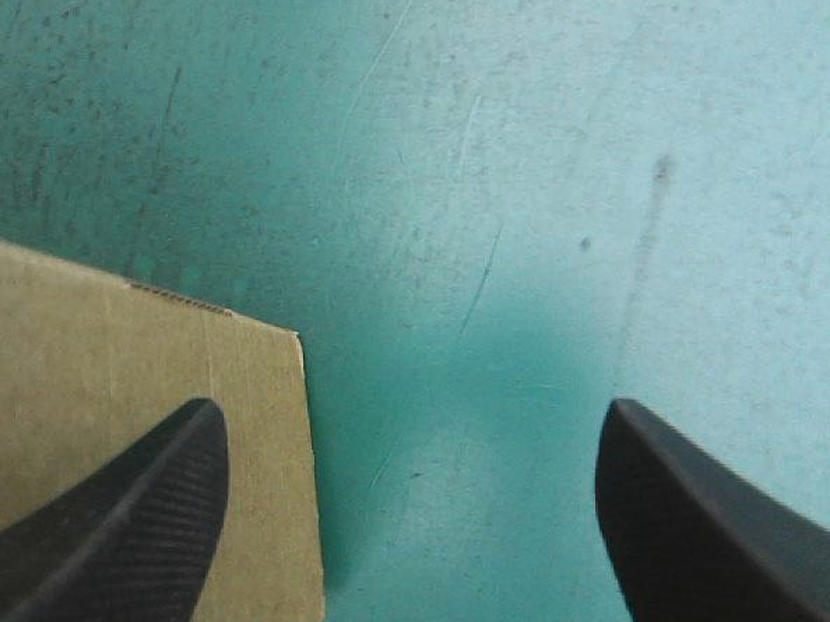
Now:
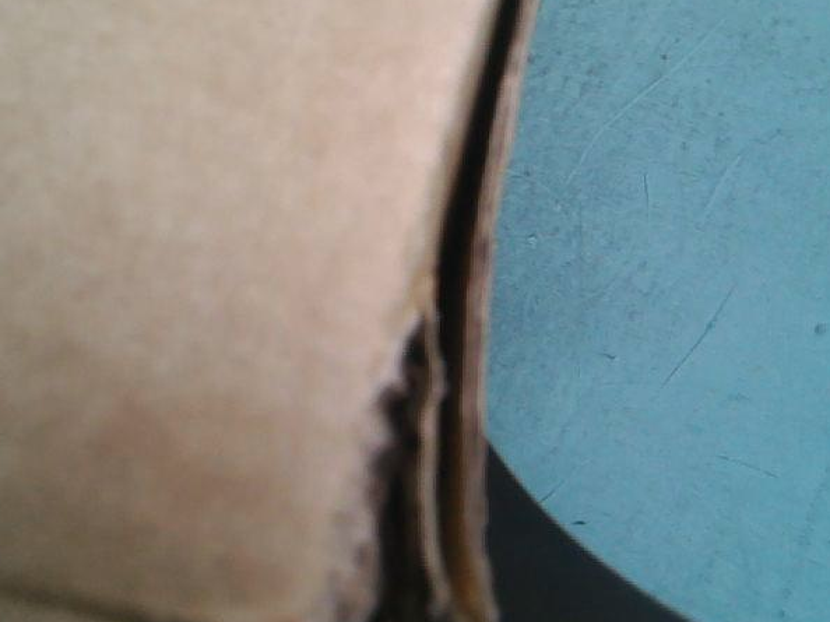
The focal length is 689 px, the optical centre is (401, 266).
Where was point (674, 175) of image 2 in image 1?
[424, 136]
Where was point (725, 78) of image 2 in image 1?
[450, 17]
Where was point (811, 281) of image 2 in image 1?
[569, 198]
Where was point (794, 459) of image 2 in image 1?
[583, 366]
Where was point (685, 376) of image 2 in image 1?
[475, 323]
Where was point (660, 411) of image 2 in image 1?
[460, 361]
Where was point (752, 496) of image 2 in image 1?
[553, 409]
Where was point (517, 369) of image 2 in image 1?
[333, 363]
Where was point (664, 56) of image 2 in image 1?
[386, 15]
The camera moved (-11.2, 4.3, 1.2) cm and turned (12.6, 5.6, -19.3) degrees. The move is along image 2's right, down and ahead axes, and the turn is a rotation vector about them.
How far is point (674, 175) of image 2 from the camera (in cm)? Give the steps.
In image 1: (424, 136)
Lens distortion: small
Corrected for the turn = (424, 136) rotated by (-12.6, -5.6, 19.3) degrees = (374, 290)
Disparity in x = 374 - 674 = -300 px
Pixels from centre = 374 - 401 = -27 px
Depth = (focal length * move right - pixels from centre * move ahead) / disparity = (689 * (-11.2) - (-27) * 1.2) / (-300) = (-7716.8 - (-32.4)) / (-300) = -7684.4 / (-300) = 25.6 cm
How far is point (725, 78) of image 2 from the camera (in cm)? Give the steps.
In image 1: (450, 17)
Lens distortion: small
Corrected for the turn = (450, 17) rotated by (-12.6, -5.6, 19.3) degrees = (433, 194)
Disparity in x = 433 - 725 = -292 px
Pixels from centre = 433 - 401 = 32 px
Depth = (focal length * move right - pixels from centre * move ahead) / disparity = (689 * (-11.2) - 32 * 1.2) / (-292) = (-7716.8 - 38.4) / (-292) = -7755.2 / (-292) = 26.6 cm
